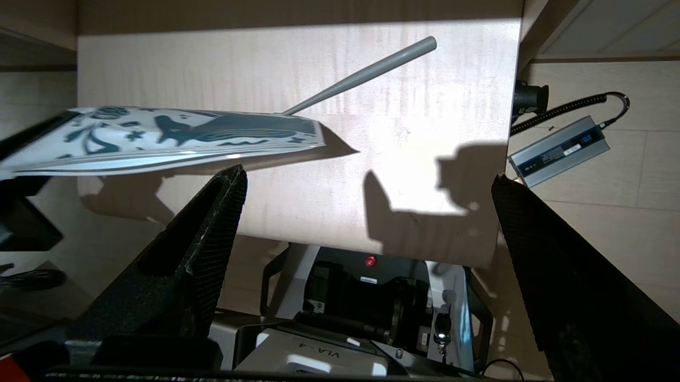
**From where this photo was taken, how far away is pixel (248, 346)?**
approximately 0.513 m

